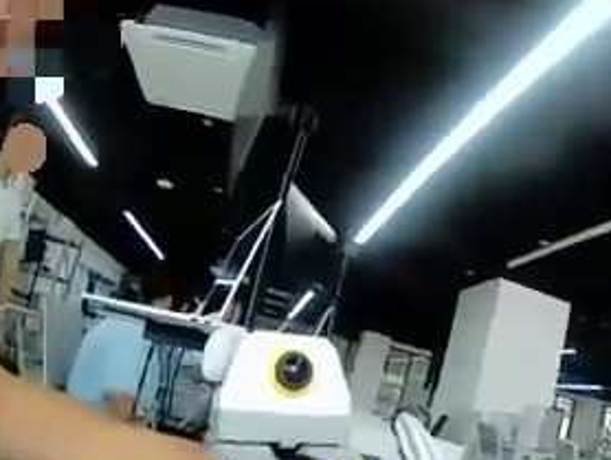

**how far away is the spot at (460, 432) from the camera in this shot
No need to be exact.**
Somewhere near 4.3 m.

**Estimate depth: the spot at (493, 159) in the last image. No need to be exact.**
The depth is 3.4 m.

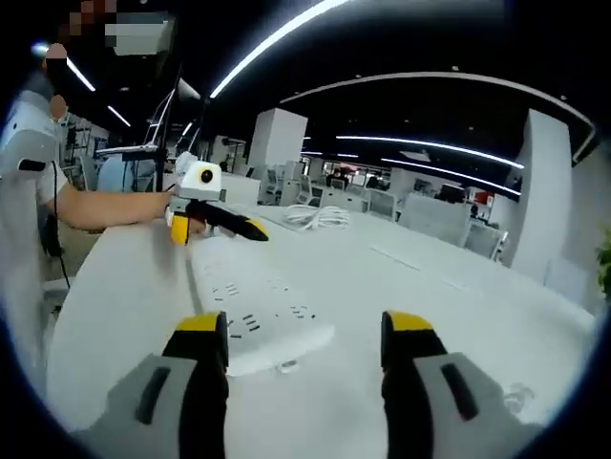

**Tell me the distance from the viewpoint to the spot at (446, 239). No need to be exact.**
It's roughly 1.0 m from the lens.

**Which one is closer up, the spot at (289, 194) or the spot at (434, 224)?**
It's the spot at (434, 224).

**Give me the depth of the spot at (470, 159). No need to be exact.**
3.7 m, roughly.

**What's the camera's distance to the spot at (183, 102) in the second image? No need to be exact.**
Maybe 1.2 m.

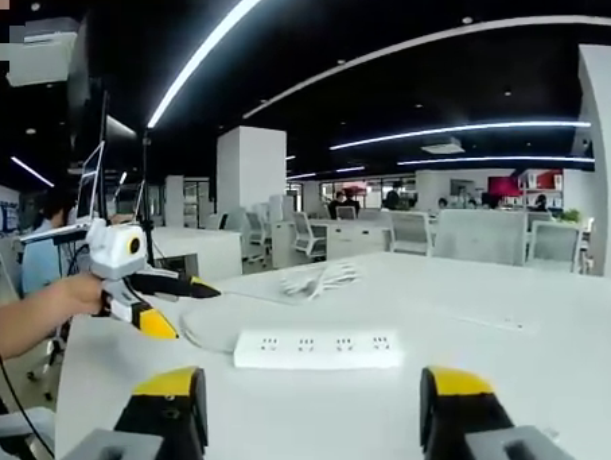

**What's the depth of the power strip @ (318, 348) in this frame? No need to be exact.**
That's 0.3 m.

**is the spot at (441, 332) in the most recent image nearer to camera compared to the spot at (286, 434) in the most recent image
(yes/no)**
No.

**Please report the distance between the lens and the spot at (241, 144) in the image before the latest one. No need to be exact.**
I'd say 5.4 m.

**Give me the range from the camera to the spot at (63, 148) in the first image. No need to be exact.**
That's 5.2 m.

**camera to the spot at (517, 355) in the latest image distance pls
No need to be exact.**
About 0.3 m.

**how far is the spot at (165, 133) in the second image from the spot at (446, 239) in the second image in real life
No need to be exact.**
Roughly 1.6 m in a straight line.

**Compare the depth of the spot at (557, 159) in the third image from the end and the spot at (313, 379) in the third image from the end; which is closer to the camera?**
The spot at (313, 379) in the third image from the end is nearer the lens.

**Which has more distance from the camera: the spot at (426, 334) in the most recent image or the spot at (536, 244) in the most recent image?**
The more distant is the spot at (536, 244) in the most recent image.

